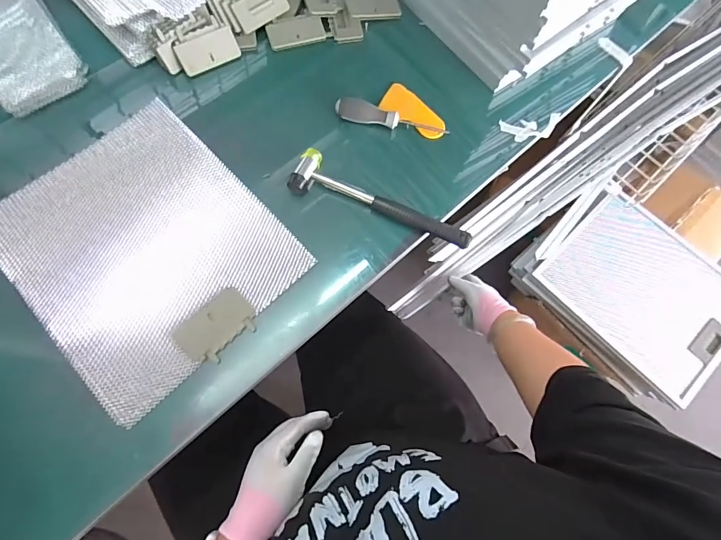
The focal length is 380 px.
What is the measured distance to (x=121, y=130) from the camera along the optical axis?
516mm

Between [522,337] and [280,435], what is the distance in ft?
1.144

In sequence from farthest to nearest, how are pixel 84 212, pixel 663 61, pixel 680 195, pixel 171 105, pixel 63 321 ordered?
pixel 171 105
pixel 680 195
pixel 663 61
pixel 84 212
pixel 63 321

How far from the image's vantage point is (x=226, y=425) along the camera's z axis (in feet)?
2.142

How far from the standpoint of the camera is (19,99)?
493mm

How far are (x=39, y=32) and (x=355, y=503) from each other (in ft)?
2.202

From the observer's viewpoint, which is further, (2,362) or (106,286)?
(2,362)

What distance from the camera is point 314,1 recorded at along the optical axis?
1.927 feet

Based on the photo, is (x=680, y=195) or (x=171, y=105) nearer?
(x=680, y=195)

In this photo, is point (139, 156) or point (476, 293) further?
point (476, 293)

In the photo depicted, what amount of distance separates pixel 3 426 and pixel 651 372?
95.6 cm

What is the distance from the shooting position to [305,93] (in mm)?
930

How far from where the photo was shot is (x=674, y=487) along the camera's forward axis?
0.218m

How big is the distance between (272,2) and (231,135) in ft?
1.669

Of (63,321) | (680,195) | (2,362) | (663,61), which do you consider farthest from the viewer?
(680,195)

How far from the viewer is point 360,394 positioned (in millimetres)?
536

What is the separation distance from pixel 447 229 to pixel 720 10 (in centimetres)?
102.8

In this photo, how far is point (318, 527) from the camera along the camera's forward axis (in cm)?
29.6

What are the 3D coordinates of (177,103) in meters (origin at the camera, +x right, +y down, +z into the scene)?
(-0.567, -0.516, 1.177)

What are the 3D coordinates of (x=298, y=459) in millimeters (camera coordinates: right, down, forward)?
(-70, 211, 424)

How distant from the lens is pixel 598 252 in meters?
0.742

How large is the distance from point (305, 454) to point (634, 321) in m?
0.650

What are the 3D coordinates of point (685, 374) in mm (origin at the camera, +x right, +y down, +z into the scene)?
(574, 185, 670)
